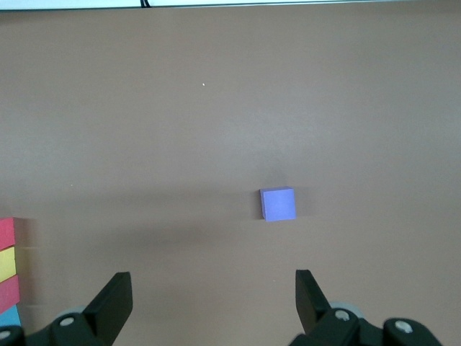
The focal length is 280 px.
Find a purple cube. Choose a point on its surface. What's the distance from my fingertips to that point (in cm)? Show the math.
Where the fingertips would meet: pixel (213, 275), depth ~ 16.4 cm
Purple cube: pixel (277, 200), depth ~ 54.6 cm
Forward = object depth - fingertip depth = 54.6 - 16.4 = 38.2 cm
Right of the fingertips ~ 10.0 cm
Down from the fingertips ~ -0.9 cm
Straight-line distance = sqrt(forward**2 + right**2 + down**2) = sqrt(38.2**2 + 10.0**2 + (-0.9)**2) = 39.5 cm
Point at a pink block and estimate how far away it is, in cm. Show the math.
Position in the image: (7, 223)
Edge pixels: (7, 218), (7, 246)
Size in the image = 246 - 218 = 28 px
Real size ~ 5.9 cm
Depth = focal length * real size / size in the image = 280 * 5.9 / 28 = 59.0 cm
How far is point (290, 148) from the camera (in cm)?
60.1
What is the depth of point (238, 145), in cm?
59.9
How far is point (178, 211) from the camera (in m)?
0.604
